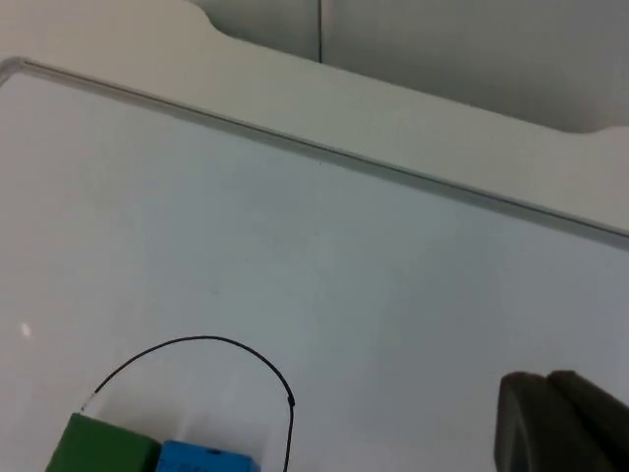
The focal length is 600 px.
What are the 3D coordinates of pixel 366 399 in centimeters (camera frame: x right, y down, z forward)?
(3.5, 9.7, 39.7)

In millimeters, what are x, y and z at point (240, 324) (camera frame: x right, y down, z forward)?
(-52, 50, 425)

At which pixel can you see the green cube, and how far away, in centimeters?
(102, 449), 33.5 centimeters

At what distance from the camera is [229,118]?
1.694 ft

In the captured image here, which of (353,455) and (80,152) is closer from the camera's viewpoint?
(353,455)

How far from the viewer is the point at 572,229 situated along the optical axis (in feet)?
1.493

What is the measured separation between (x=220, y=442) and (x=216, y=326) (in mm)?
80

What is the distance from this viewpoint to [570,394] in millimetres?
105

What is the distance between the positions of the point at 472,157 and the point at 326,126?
12.5 cm

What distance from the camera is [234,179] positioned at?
19.12 inches

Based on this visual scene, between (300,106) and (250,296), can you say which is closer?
(250,296)

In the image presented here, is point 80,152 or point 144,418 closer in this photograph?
point 144,418

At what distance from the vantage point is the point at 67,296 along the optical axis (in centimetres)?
43.9

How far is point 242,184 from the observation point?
0.483 m

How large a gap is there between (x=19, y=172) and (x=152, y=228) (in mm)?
129

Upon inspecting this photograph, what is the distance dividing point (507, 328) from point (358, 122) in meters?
0.217

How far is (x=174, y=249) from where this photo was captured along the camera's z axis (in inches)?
17.93

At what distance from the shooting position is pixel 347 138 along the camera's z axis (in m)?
0.511
